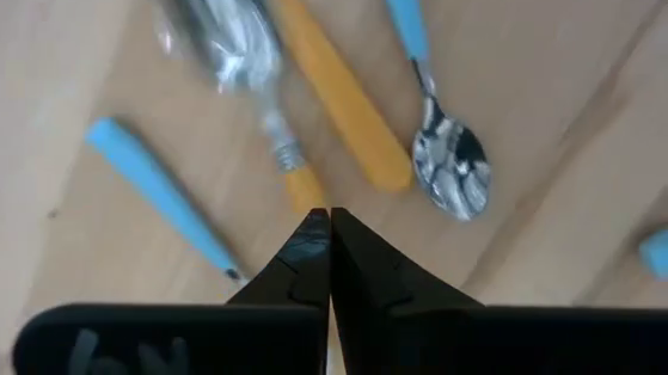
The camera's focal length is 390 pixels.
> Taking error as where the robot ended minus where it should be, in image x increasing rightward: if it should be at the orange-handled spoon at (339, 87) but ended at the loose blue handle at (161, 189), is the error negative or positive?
negative
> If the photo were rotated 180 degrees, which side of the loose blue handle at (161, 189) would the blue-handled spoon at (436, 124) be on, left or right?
left
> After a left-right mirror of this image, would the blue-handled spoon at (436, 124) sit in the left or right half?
left
